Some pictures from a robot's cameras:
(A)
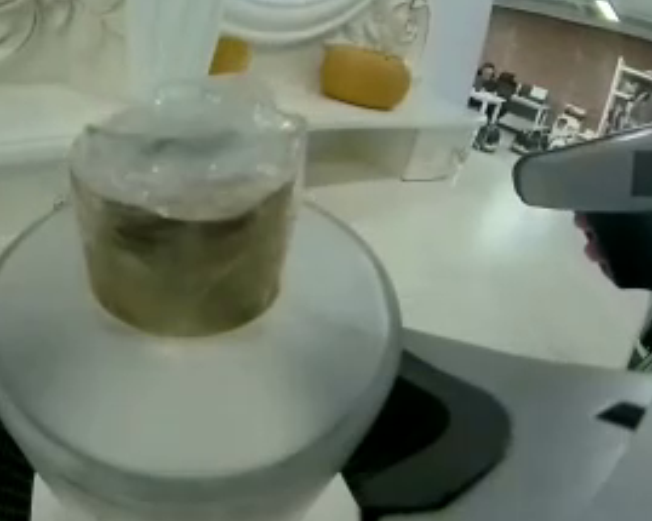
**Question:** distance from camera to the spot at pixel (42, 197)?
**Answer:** 16.3 centimeters

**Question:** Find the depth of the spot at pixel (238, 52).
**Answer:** 27.1 centimeters

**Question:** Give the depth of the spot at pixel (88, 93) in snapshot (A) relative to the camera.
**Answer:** 21.2 centimeters

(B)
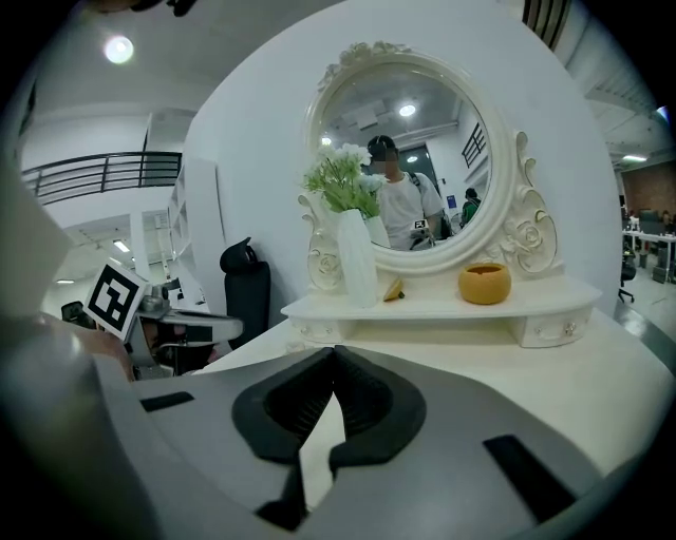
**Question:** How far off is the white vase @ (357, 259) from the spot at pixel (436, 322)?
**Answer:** 24.5 centimeters

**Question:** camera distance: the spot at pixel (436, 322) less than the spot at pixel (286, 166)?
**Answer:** yep

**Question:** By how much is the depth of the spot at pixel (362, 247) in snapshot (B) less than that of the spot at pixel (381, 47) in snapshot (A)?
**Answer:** 14.6 centimeters

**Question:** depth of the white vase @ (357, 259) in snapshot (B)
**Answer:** 32.4 centimeters

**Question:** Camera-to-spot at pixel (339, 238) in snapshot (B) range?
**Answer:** 33.7 centimeters

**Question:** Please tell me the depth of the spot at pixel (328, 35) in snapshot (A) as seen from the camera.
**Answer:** 38.2 centimeters

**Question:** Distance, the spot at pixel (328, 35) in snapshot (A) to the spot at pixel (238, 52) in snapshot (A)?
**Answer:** 16.0 centimeters

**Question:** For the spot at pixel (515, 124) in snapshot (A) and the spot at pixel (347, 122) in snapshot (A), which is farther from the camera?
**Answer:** the spot at pixel (515, 124) in snapshot (A)

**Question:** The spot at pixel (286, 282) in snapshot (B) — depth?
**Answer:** 73.9 centimeters

